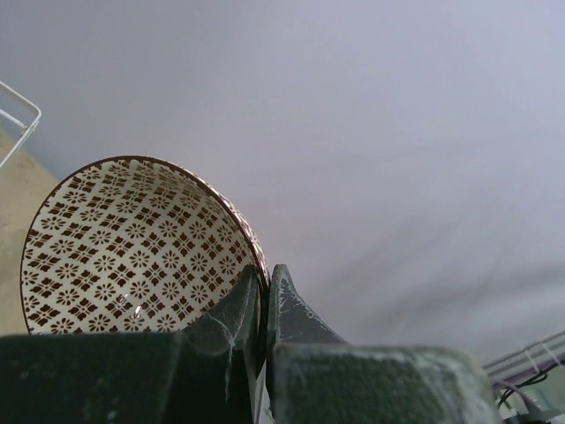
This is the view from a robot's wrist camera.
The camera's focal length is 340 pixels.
Judging by depth only, is the spot at x=551, y=69 nearer to the viewer than the spot at x=166, y=174? (yes/no)
=> No.
What's the as-the-crow-flies distance from the spot at x=278, y=159 to the spot at x=161, y=87? Measure in cm. Answer in a sentence.
=> The spot at x=161, y=87 lies at a distance from the spot at x=278, y=159 of about 20.2cm.
Give me the depth of the spot at x=291, y=121. Measure in cm. Answer in a sentence.
=> The image puts the spot at x=291, y=121 at a depth of 51.2cm.
Give the depth of the spot at x=344, y=57 relative to the camera. Measure in cm. Answer in a sentence.
=> The camera is separated from the spot at x=344, y=57 by 47.4cm.
